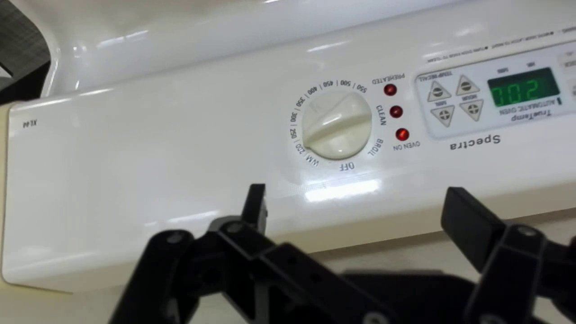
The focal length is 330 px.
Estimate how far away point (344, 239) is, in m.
0.26
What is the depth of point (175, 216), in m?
0.25
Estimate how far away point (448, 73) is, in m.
0.25
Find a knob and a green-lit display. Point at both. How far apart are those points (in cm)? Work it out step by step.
Knob: pixel (336, 118), depth ~ 24.4 cm
Green-lit display: pixel (528, 86), depth ~ 24.1 cm
Offset in the image plane ~ 14.2 cm
Depth offset = 24.4 - 24.1 = 0.3 cm
Distance = sqrt(offset in the image plane**2 + depth offset**2) = sqrt(14.2**2 + 0.3**2) = 14.2 cm
